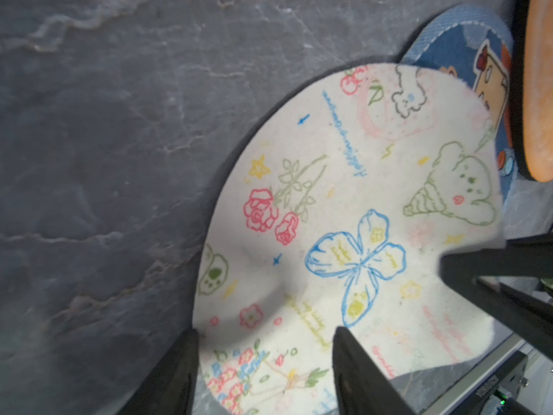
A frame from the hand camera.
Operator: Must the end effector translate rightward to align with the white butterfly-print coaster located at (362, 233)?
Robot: yes
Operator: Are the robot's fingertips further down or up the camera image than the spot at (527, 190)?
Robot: down
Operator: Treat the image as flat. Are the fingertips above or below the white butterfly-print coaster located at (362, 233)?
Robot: below
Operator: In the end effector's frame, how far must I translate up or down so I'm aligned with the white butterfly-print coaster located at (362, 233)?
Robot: up by 24mm
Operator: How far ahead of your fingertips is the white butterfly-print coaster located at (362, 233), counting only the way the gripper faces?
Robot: 33mm
